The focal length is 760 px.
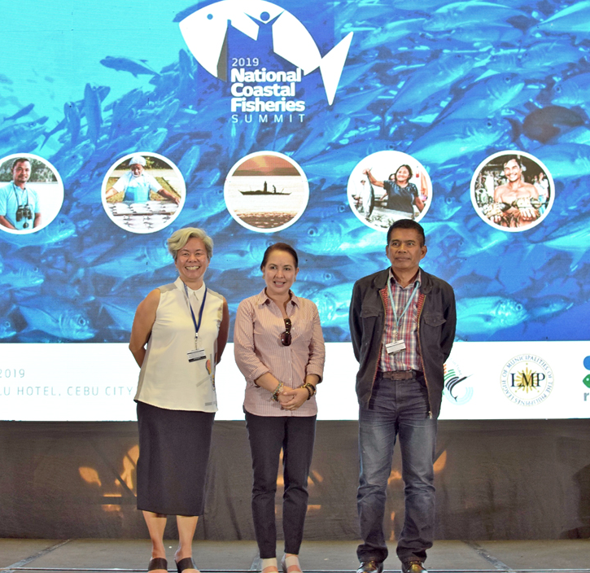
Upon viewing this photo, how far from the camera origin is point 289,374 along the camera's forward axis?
3.05 m

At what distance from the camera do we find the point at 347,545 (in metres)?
3.80

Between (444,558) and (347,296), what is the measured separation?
1.36 m

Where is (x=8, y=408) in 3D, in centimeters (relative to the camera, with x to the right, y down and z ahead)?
(-149, 63, 394)

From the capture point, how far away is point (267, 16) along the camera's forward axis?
401 cm

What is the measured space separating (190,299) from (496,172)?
5.99ft

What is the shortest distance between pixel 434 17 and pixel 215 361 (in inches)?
86.9

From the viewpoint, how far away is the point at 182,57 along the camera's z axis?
401 cm

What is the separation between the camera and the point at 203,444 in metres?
3.14

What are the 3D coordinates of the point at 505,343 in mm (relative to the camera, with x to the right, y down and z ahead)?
(1096, 298, 3923)

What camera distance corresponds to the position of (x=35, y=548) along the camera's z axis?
3.70 m

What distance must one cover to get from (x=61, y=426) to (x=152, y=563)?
1.17 metres

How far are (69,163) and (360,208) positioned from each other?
155 centimetres

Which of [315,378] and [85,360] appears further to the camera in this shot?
[85,360]

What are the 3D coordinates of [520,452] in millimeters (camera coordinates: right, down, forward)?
(1179, 866, 3941)

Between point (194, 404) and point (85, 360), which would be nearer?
point (194, 404)

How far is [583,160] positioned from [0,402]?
331cm

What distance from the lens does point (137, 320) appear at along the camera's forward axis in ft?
10.4

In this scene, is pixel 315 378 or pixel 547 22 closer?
pixel 315 378

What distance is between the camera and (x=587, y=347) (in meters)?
3.93

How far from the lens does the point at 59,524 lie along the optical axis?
395cm
